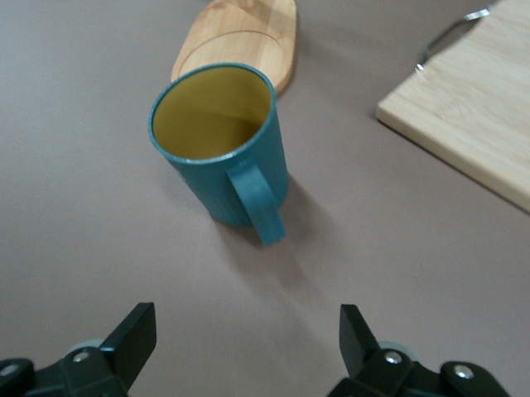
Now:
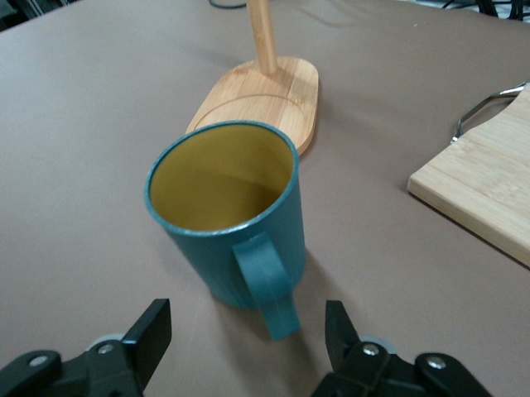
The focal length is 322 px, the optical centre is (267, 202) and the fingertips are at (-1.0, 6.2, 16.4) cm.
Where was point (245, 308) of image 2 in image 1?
[241, 225]
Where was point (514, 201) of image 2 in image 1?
[464, 122]
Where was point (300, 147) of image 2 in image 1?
[279, 82]
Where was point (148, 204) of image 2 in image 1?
[153, 141]
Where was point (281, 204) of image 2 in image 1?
[264, 134]
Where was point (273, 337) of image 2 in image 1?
[265, 242]
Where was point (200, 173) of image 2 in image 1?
[193, 112]
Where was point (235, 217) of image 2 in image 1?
[226, 146]
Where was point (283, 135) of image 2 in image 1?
[262, 75]
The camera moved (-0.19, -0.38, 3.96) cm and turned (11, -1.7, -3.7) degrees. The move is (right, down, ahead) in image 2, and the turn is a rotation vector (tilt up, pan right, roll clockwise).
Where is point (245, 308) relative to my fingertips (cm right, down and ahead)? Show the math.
In image 1: (241, 225)
Lens distortion: small
With the camera's turn undone = (241, 225) rotated by (-11, 1.7, 3.7) degrees = (246, 287)
Shift in y = 287 - 308 = -21 px
Pixels from centre = 287 - 202 = 85 px
Depth = (focal length * move down - pixels from centre * move ahead) / shift = (322 * (-0.38) - 85 * 3.96) / (-21) = (-122.36 - 336.6) / (-21) = -458.96 / (-21) = 21.9 cm
Right of the camera = (x - centre x) * depth / focal length = (245 - 267) * 21.9 / 322 = -1.5 cm
Down from the camera = (y - centre y) * depth / focal length = (308 - 202) * 21.9 / 322 = 7.2 cm
From the fingertips = (right, down, depth) - fingertips = (-1.5, 7.2, 21.9) - (-1.0, 6.2, 16.4) = (-0.5, 1.0, 5.5) cm
Is that point where the fingertips would close? no
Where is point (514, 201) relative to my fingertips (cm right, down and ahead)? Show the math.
In image 1: (464, 122)
Lens distortion: small
With the camera's turn undone = (464, 122) rotated by (-11, 1.7, 3.7) degrees = (475, 197)
Shift in x = 475 - 514 = -39 px
Pixels from centre = 475 - 267 = 208 px
Depth = (focal length * move right - pixels from centre * move ahead) / shift = (322 * (-0.19) - 208 * 3.96) / (-39) = (-61.18 - 823.68) / (-39) = -884.86 / (-39) = 22.7 cm
Right of the camera: about 17.6 cm
Down from the camera: about 0.0 cm
From the fingertips = (right, down, depth) - fingertips = (17.6, 0.0, 22.7) - (-1.0, 6.2, 16.4) = (18.6, -6.2, 6.3) cm
Is that point where the fingertips would close? no
